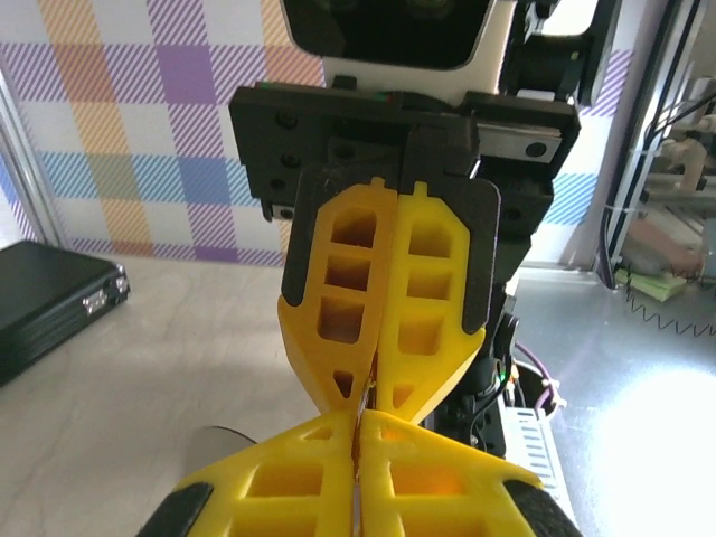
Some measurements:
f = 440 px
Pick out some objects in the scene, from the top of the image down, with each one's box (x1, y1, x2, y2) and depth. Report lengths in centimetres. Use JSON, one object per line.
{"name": "black case", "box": [0, 242, 130, 385], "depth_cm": 56.4}
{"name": "green sponge", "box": [615, 270, 688, 302], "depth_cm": 66.3}

